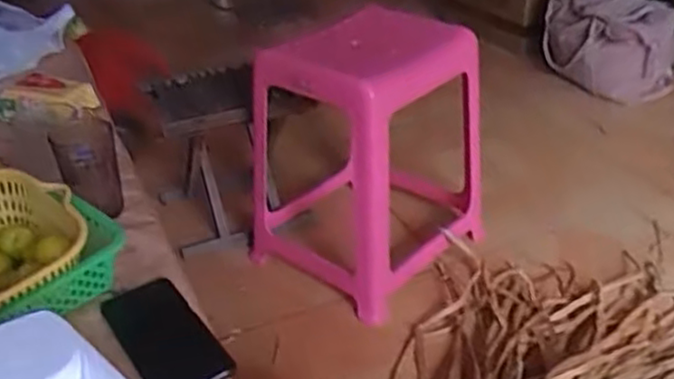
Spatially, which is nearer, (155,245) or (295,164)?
(155,245)

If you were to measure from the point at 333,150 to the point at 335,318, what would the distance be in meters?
0.49

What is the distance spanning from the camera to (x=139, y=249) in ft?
2.64

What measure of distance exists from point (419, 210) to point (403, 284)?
0.24 meters

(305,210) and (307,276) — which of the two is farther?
(305,210)

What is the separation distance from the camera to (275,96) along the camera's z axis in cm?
132.5

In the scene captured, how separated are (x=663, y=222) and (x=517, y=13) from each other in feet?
3.30

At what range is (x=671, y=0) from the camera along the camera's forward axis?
1.92 metres

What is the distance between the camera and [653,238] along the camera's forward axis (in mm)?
1466

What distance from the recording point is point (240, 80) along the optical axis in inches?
57.78

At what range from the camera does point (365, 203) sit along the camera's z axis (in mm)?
1265

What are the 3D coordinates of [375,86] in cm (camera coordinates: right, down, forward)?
(6.1, -16.3, 112.6)

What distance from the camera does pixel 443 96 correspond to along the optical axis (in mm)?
1973

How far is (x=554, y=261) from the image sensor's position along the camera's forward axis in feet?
4.59

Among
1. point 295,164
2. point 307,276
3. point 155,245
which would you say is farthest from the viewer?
point 295,164

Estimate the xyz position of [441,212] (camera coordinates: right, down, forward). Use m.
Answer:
(0.218, 0.048, 1.490)

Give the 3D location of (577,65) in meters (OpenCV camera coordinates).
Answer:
(0.683, -0.352, 2.040)

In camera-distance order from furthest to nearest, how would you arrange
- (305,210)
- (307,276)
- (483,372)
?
(305,210) → (307,276) → (483,372)

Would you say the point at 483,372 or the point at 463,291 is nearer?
the point at 483,372

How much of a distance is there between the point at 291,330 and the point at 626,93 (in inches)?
47.76

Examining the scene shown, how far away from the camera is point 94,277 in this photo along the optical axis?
70.2cm

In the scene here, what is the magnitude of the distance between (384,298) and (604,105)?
987 mm

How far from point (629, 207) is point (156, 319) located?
1.12 m
